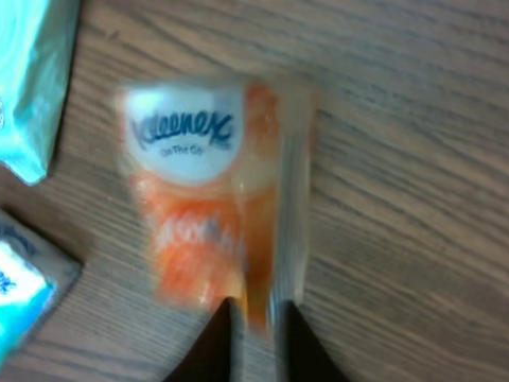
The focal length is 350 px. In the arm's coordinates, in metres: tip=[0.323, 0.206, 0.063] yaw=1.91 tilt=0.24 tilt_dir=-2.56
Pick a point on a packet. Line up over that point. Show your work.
Packet: at (0, 41)
Going straight down, the gripper lands at: (270, 233)
Offset right in the image ≈ -0.105 m
Offset up in the image ≈ 0.082 m
Image right, in the arm's axes = (cos(yaw), sin(yaw)) = (cos(1.91), sin(1.91)) = (-0.333, 0.943)
Image up, in the arm's axes = (-sin(yaw), cos(yaw)) = (-0.943, -0.333)
Move = offset right · image right + offset up · image up = -0.105 · (-0.333, 0.943) + 0.082 · (-0.943, -0.333) = (-0.042, -0.126) m
Target = tip + move = (0.323, 0.206) + (-0.042, -0.126) = (0.281, 0.080) m
Distance to move = √((-0.042)² + (-0.126)²) = 0.133 m
Lined up before moving (within 0.02 m)? 0.133 ≥ 0.02, so no
